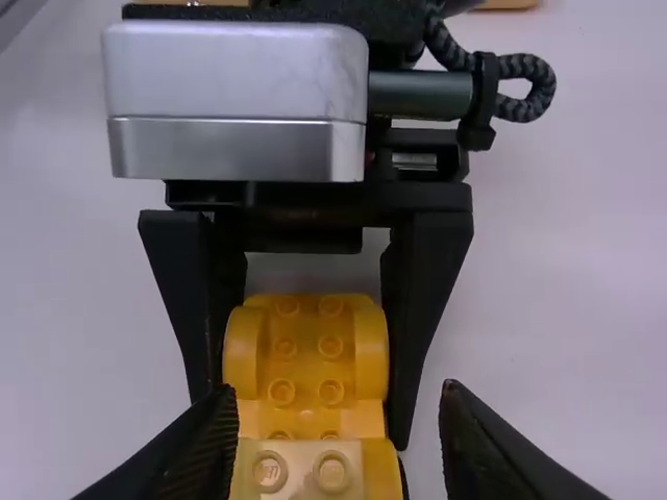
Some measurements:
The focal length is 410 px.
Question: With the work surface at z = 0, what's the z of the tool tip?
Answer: 2.5 in.

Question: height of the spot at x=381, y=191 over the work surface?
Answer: 3.1 in.

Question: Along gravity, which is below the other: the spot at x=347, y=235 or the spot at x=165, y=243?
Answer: The spot at x=347, y=235.

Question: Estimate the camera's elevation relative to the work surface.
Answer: 6.3 in.

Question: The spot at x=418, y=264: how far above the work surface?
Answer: 2.5 in.

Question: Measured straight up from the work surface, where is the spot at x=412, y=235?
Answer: 2.7 in.

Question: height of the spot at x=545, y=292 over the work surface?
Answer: 0.0 in.

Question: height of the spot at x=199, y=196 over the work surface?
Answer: 2.8 in.

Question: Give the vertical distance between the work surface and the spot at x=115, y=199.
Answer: 0.0 in.

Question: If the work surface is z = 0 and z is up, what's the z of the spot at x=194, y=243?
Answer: 2.6 in.

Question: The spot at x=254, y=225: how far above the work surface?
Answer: 1.5 in.

